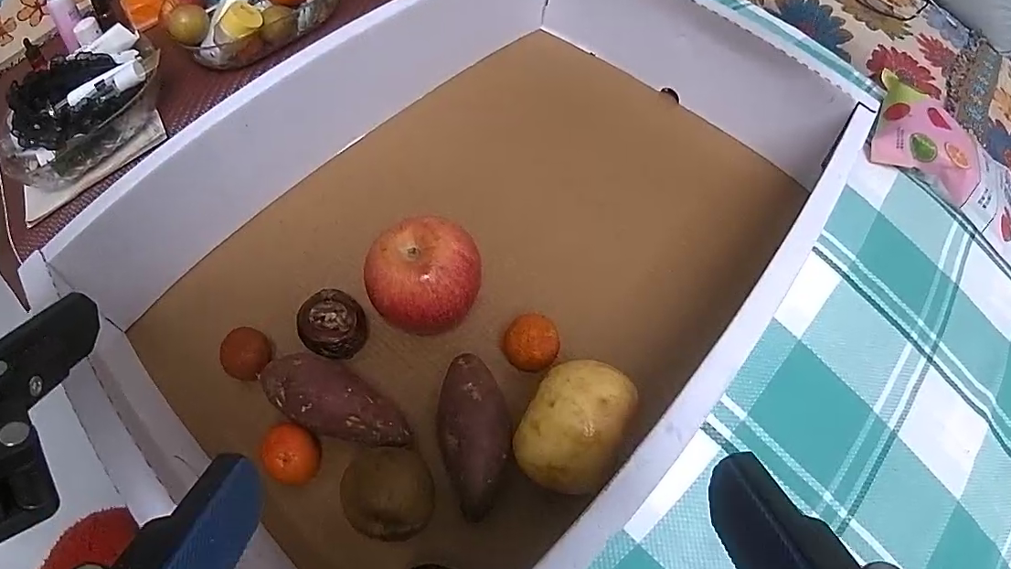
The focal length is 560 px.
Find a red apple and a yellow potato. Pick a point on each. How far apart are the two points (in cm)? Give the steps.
Red apple: pixel (420, 270), depth ≈ 29.9 cm
Yellow potato: pixel (572, 427), depth ≈ 25.1 cm
Offset across the image ≈ 10.5 cm
Depth offset = 29.9 − 25.1 = 4.8 cm
Straight-line distance = √(offset across the image² + depth offset²) = √(10.5² + 4.8²) = 11.5 cm
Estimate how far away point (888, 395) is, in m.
0.316
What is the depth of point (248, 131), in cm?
32.6
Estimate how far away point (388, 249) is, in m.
0.307
